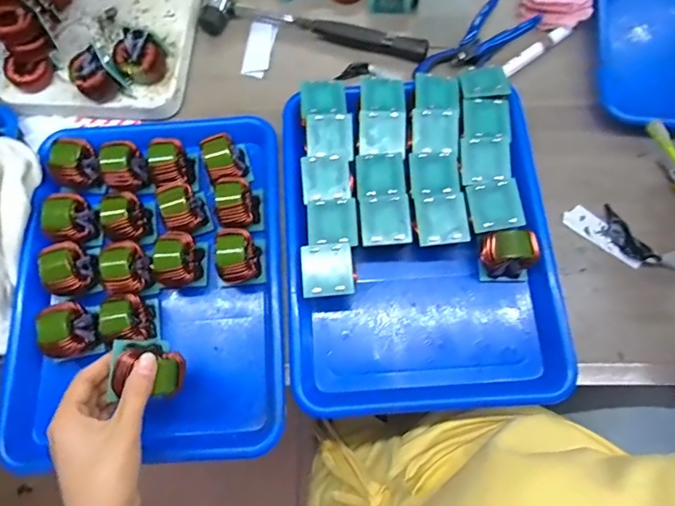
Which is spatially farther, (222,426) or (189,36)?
(189,36)

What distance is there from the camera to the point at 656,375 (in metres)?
0.412

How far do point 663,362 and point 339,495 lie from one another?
329mm

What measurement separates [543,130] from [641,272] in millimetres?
175

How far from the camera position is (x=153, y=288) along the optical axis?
43.1 cm

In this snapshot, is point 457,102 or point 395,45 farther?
point 395,45

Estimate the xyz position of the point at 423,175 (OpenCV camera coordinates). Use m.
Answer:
(0.081, -0.074, 0.420)

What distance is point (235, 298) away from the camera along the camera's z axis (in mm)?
436

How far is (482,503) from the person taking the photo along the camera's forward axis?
244 millimetres

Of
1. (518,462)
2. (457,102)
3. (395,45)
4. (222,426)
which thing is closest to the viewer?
(518,462)

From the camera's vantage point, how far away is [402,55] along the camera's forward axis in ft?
1.664

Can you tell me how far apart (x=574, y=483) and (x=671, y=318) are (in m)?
0.266

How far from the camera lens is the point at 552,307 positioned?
406 mm

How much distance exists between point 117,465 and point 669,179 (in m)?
0.566

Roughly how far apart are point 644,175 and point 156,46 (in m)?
0.533

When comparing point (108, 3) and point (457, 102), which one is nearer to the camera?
point (457, 102)

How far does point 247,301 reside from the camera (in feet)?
1.421

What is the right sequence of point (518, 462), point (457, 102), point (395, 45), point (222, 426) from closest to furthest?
1. point (518, 462)
2. point (222, 426)
3. point (457, 102)
4. point (395, 45)

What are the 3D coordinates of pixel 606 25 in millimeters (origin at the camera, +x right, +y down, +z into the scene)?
(314, -267, 518)

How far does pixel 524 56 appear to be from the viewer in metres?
0.508

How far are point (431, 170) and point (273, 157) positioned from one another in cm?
16.4

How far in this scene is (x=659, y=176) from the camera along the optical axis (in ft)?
1.547

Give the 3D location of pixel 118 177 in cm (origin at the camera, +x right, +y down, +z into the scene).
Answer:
(-21.5, -7.4, 43.5)
